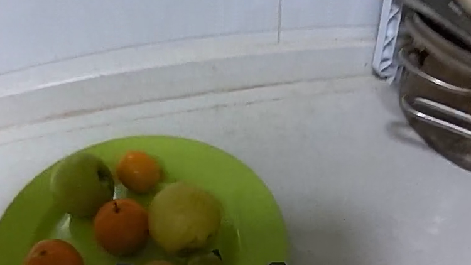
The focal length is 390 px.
the yellow-green fruit at 185,214 - width: 4.7cm
the yellow-green fruit at 185,214 depth from viewpoint: 24.6cm
